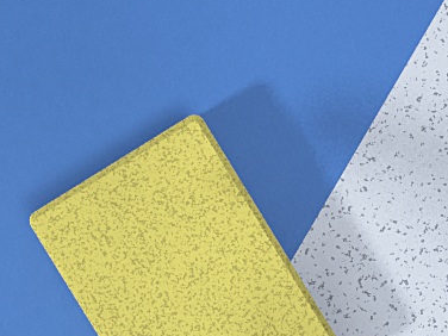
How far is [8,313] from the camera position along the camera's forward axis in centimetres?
20.9

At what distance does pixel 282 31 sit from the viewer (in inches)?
8.60

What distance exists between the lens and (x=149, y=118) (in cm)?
21.4

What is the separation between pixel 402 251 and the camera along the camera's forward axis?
222 mm

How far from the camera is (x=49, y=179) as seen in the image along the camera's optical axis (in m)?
0.211

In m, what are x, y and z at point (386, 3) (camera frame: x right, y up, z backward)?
(0.050, 0.051, -0.222)

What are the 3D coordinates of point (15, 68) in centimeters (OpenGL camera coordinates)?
(-6.7, 3.2, -21.0)

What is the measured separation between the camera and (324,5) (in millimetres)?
220

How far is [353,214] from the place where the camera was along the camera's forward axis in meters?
0.221

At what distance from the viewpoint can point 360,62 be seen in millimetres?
221

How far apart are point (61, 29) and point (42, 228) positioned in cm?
6.7
